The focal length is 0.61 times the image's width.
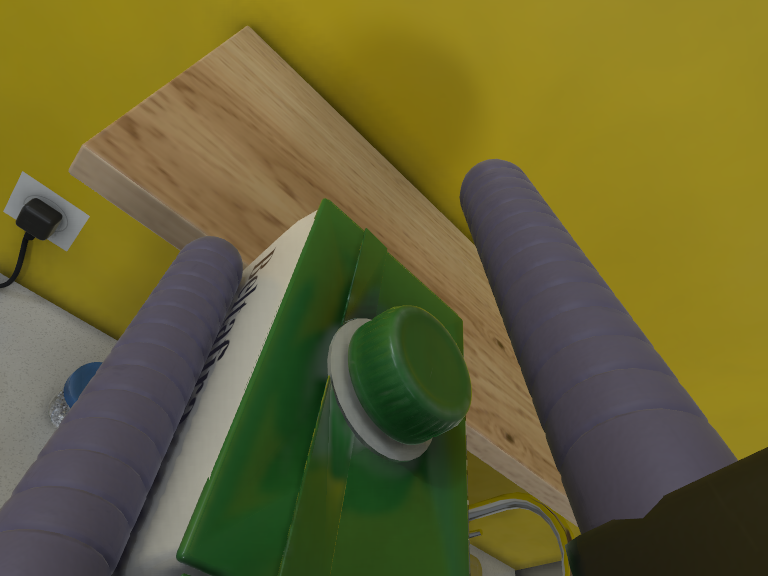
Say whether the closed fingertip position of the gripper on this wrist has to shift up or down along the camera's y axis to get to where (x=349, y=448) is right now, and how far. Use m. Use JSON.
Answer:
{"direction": "down", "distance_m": 0.030}

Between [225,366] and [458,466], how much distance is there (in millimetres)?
56

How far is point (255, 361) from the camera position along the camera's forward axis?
82mm

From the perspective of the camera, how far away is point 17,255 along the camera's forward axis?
2.020ft

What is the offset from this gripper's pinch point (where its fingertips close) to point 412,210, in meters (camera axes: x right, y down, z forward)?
(0.031, -0.072, 0.309)

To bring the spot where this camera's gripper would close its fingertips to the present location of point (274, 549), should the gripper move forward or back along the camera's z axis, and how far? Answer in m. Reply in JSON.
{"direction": "back", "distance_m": 0.074}

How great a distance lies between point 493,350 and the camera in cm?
42.3

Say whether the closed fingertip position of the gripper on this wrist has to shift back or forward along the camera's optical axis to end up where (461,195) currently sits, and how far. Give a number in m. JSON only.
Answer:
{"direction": "back", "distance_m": 0.026}

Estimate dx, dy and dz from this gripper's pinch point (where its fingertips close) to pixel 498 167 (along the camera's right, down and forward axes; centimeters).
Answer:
(3.0, -2.6, -3.1)

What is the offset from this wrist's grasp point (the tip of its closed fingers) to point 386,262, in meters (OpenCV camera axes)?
(0.005, -0.006, -0.011)

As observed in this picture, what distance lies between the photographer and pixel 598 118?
1.390 ft

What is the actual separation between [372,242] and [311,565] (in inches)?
3.14

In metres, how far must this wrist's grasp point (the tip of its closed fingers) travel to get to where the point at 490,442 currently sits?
0.25

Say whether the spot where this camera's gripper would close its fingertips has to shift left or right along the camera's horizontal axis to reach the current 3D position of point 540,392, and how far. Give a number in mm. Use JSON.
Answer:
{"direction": "right", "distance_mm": 24}

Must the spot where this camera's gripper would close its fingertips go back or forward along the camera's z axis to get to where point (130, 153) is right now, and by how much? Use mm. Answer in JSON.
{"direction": "forward", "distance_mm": 100}

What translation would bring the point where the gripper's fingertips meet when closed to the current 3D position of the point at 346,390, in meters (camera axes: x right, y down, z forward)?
(-0.003, 0.021, -0.049)

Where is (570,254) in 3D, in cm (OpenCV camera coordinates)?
(2.9, -0.5, 7.5)

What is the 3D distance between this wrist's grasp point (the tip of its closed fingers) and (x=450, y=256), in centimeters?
32.7

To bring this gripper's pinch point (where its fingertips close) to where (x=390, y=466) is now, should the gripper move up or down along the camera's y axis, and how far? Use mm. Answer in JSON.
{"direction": "down", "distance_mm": 36}

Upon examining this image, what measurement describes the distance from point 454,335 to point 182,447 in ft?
0.26
